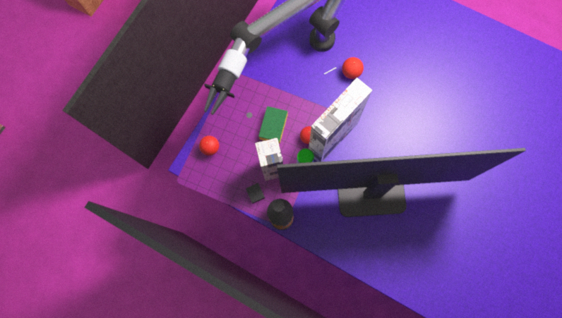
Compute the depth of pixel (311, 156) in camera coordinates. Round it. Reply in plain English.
Somewhere near 1.4m.
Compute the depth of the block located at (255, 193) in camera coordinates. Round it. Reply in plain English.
Somewhere near 1.5m.
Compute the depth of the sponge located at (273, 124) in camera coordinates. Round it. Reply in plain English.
Somewhere near 1.5m.
